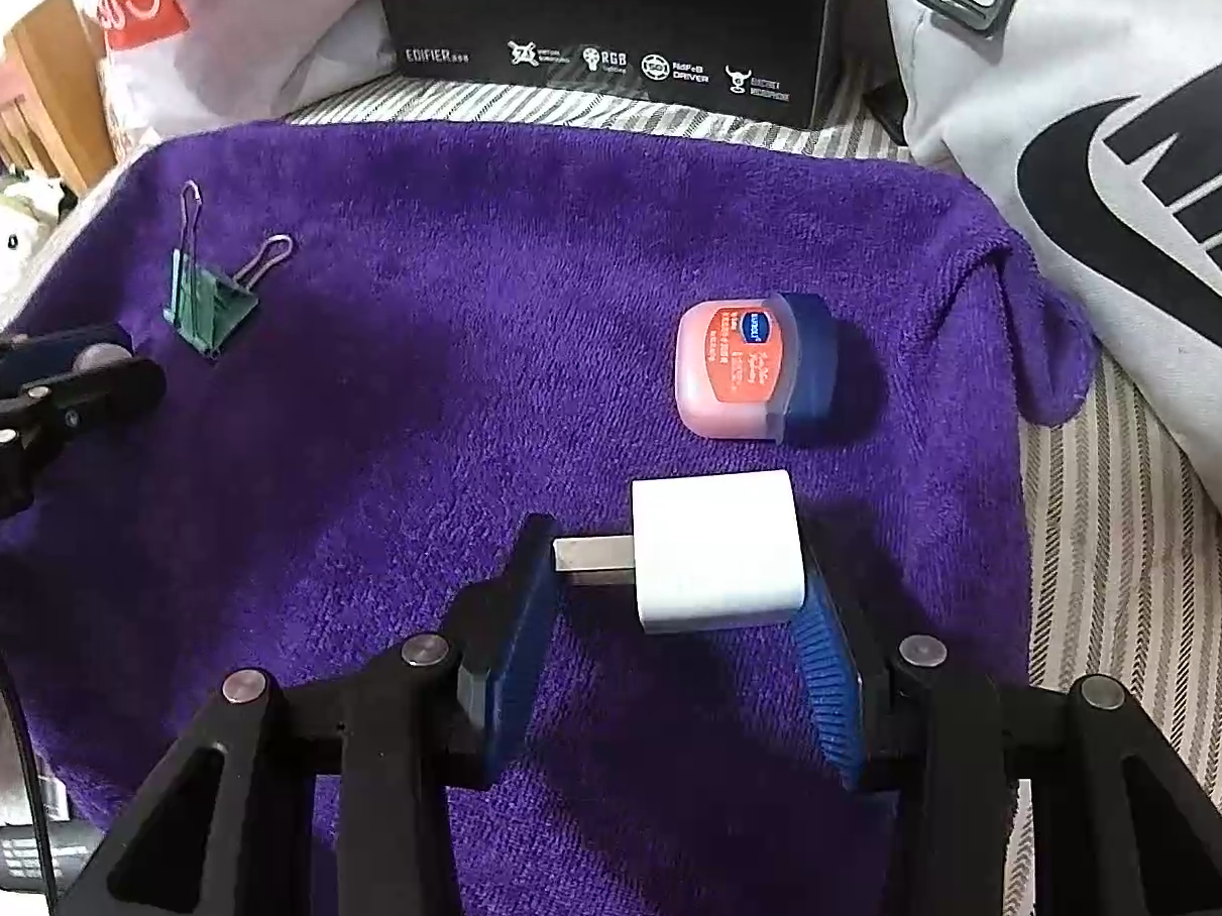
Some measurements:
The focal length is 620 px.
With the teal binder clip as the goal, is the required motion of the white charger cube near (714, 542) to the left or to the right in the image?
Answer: left
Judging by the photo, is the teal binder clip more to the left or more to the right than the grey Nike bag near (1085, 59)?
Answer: left
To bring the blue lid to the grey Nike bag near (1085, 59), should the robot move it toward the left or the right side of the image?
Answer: right
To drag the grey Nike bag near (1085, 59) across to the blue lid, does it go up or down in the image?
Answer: down
